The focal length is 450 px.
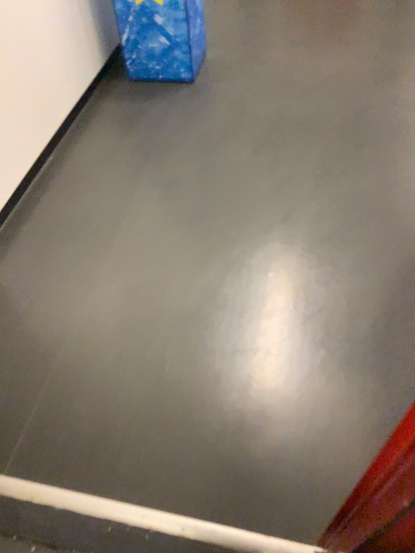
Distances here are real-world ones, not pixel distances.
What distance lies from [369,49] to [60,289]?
7.02 feet

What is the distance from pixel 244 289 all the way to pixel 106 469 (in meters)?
0.68

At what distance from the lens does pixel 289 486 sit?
1118mm

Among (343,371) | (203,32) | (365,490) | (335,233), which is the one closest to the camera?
(365,490)

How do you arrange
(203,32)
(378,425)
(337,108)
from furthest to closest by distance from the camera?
1. (203,32)
2. (337,108)
3. (378,425)

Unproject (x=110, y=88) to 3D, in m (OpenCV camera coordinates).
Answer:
(-0.52, -0.98, 2.44)

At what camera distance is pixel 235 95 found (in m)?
2.31

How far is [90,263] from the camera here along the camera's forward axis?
1635 mm

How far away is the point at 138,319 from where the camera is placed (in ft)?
4.81

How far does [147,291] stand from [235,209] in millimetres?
500

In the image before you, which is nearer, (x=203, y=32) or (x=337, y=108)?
(x=337, y=108)

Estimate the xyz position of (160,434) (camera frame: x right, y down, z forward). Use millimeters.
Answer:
(-125, 440, 1221)

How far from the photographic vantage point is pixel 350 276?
152 cm

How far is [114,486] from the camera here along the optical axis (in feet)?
3.75

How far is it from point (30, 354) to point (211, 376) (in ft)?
1.88

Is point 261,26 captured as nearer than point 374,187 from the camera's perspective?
No

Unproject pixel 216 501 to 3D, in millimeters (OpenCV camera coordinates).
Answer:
(23, 563, 1107)

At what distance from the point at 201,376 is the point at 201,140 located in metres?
1.18

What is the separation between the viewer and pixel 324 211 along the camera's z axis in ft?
5.68

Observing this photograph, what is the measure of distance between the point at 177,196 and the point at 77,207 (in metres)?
0.41

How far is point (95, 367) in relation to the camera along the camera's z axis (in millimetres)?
1361

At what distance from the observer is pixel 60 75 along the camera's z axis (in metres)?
2.00

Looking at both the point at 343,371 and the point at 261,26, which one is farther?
the point at 261,26
